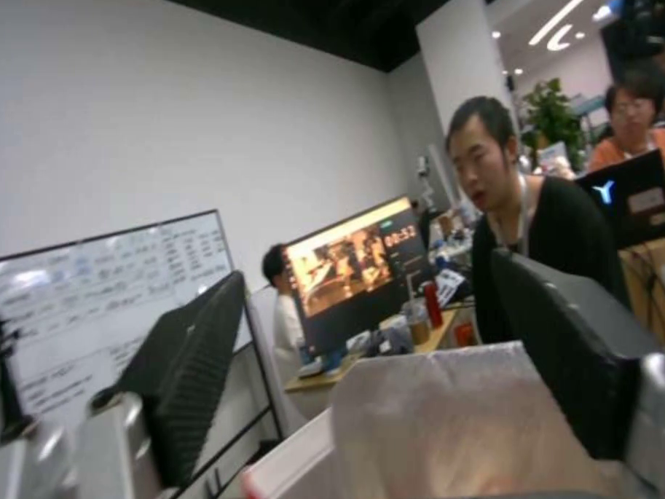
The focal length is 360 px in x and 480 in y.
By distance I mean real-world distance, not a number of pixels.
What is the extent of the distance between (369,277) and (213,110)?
91.79 inches

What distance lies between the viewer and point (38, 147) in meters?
2.096

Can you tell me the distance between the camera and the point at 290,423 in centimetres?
312.6

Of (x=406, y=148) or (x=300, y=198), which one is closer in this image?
(x=300, y=198)

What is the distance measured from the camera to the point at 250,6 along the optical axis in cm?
390.8

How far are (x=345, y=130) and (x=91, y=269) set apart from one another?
11.509ft

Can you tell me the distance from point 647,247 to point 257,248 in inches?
106.85

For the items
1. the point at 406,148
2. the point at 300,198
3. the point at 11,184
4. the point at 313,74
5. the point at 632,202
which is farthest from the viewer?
the point at 406,148

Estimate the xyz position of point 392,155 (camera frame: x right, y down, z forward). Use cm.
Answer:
(102.1, -118.8, 600.1)

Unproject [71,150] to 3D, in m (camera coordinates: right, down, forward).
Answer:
(-1.637, -0.465, 2.227)

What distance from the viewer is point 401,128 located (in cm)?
608.8

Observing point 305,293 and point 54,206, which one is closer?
point 305,293

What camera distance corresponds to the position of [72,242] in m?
2.094

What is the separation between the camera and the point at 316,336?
1423 millimetres

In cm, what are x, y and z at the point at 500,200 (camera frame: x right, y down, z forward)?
(51.3, -11.2, 108.2)

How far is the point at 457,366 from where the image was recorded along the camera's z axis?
0.339 meters

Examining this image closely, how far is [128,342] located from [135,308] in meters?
0.165

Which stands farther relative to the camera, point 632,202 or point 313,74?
point 313,74

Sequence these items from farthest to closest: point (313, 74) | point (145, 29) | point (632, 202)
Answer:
point (313, 74)
point (145, 29)
point (632, 202)

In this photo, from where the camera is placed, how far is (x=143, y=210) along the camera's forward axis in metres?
2.505

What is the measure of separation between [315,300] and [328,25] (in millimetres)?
4584

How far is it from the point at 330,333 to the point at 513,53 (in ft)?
18.334

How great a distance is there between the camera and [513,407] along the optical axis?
0.308m
